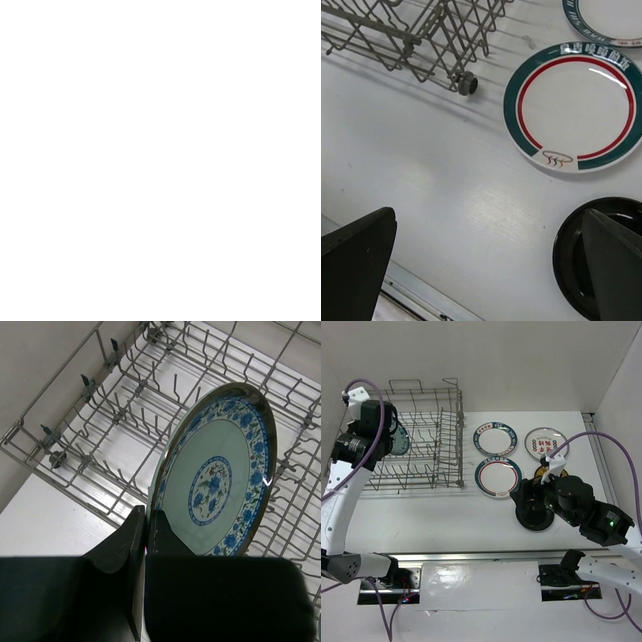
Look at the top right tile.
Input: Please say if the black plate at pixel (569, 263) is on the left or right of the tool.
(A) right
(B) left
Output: (A) right
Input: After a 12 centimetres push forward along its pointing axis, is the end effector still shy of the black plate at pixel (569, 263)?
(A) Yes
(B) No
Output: (B) No
